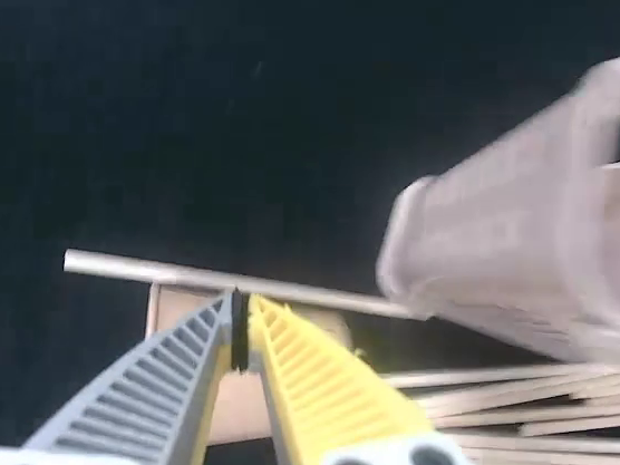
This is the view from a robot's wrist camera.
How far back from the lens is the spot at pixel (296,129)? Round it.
28 cm
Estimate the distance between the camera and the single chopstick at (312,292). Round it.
26 cm
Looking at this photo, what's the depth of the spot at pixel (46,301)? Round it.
25 cm
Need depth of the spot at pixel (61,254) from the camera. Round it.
25 cm
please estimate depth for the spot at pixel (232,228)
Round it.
27 cm
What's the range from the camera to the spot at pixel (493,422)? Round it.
27 cm
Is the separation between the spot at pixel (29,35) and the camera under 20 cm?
no
